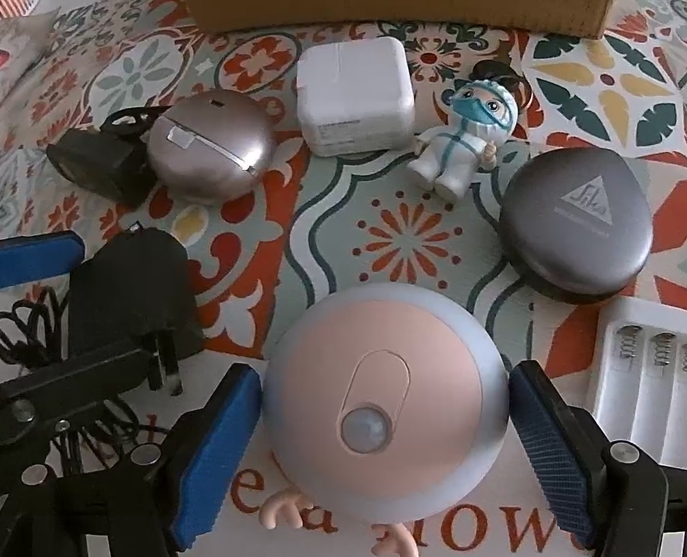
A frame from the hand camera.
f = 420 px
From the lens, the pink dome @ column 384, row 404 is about 0.097 metres away.
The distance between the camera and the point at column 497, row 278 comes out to 0.140 metres.
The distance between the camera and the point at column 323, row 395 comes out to 0.101 metres.
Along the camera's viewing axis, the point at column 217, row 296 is 0.158 metres out.
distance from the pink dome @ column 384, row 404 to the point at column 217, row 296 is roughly 0.087 metres
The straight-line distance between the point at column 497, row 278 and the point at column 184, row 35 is 0.245 metres.
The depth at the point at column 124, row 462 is 0.075 metres.
